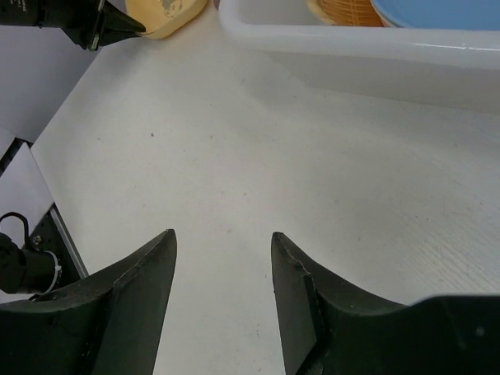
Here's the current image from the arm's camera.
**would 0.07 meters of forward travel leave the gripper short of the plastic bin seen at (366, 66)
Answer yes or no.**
yes

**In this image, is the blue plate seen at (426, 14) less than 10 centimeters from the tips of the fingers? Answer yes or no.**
no

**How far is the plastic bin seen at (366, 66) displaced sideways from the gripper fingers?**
right: 4.1 inches

